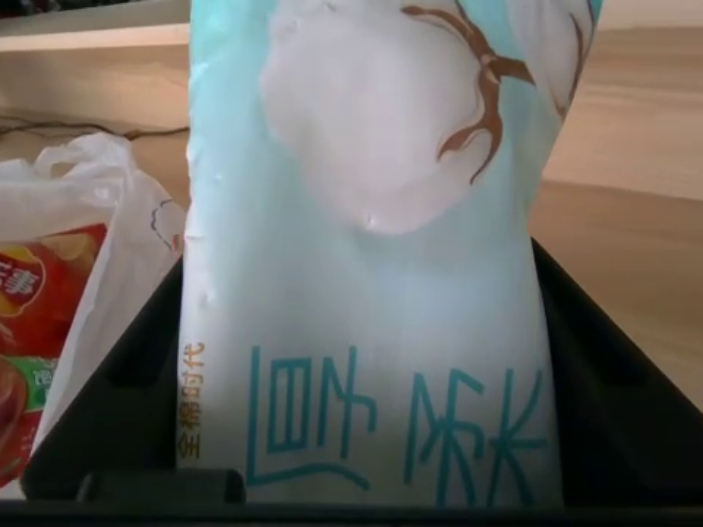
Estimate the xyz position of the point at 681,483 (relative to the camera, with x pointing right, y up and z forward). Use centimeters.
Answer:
(4.4, -2.9, 6.5)

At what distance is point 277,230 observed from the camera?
0.267 ft

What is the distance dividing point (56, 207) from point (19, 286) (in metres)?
0.098

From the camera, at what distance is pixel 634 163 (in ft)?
1.219

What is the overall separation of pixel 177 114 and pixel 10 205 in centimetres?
37.6

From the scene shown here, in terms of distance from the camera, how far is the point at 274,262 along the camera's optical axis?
81 mm

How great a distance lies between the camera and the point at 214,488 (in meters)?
0.060

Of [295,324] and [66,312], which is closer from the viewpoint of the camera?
[295,324]

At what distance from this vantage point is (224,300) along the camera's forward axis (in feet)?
0.260

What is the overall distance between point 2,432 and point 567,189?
1.378 feet

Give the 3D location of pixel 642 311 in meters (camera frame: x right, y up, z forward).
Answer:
(0.178, -0.029, 0.302)

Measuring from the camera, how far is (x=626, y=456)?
2.73 inches

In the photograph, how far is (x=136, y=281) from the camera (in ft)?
0.825

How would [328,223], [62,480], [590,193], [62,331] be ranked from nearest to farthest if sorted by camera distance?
1. [62,480]
2. [328,223]
3. [62,331]
4. [590,193]

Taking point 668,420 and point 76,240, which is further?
point 76,240

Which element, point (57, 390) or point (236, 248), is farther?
point (57, 390)

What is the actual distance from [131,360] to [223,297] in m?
0.021

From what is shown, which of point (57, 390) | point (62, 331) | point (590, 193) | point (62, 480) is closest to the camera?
point (62, 480)

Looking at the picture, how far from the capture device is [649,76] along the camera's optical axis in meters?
0.334

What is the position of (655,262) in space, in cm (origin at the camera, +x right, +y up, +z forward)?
(20.3, 0.0, 32.8)

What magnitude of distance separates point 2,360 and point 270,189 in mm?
220

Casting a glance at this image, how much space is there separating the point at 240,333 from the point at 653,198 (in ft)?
1.293

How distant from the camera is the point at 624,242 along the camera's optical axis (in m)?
0.349
